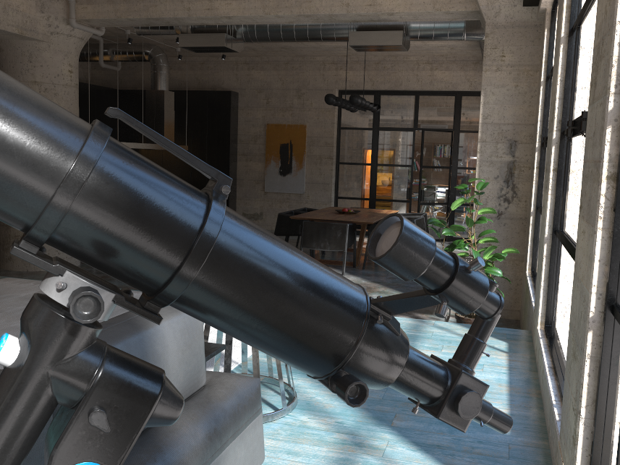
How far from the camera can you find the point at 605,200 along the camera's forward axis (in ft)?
6.27

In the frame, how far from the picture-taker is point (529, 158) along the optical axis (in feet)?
22.1

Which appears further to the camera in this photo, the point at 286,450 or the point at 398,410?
the point at 398,410

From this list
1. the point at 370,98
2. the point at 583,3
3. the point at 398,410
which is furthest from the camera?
the point at 370,98

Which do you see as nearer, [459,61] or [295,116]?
[459,61]

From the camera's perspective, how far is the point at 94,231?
47 cm

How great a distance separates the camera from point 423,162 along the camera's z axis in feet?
42.7

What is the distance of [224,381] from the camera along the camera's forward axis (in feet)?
7.84

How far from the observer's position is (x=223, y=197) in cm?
54

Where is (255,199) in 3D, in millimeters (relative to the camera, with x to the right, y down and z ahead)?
(-1217, -747, 14453)

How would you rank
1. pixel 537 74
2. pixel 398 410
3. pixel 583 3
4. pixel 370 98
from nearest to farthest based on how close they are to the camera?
1. pixel 398 410
2. pixel 583 3
3. pixel 537 74
4. pixel 370 98

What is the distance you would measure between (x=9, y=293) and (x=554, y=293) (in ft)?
14.0

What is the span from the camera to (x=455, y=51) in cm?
1239

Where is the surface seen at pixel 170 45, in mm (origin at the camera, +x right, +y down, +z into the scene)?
(-2802, -3748, 12979)

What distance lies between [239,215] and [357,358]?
0.55 ft

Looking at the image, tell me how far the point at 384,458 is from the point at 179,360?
1.04 metres

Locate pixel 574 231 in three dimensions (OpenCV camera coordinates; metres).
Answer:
(1.28, -0.01, 3.08)

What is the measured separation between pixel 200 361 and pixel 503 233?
5.24 m

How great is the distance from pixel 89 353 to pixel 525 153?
22.2 ft

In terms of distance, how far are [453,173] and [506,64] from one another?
265 inches

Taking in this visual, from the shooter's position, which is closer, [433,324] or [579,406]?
[579,406]

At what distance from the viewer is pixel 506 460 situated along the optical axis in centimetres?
266

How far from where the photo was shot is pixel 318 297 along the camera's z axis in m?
0.55
